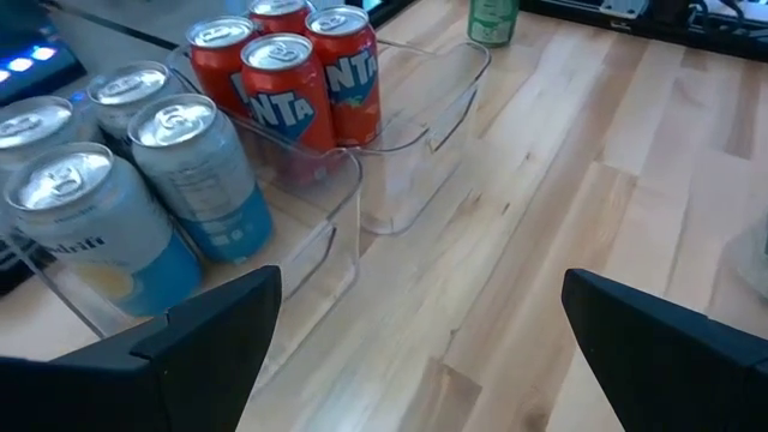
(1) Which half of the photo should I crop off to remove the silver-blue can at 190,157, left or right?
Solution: Left
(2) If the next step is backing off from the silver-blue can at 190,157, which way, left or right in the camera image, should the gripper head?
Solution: Right
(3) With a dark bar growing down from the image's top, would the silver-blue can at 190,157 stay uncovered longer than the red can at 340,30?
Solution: Yes
